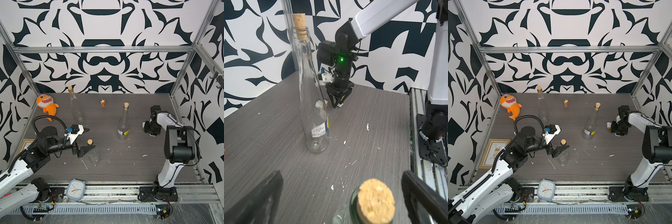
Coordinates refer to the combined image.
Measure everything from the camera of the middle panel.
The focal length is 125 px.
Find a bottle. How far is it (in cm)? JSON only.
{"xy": [312, 96], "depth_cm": 29.3}
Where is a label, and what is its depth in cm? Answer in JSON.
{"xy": [319, 130], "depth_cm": 33.6}
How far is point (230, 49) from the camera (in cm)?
50.4
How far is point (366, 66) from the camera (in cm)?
71.5
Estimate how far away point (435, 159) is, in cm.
37.4
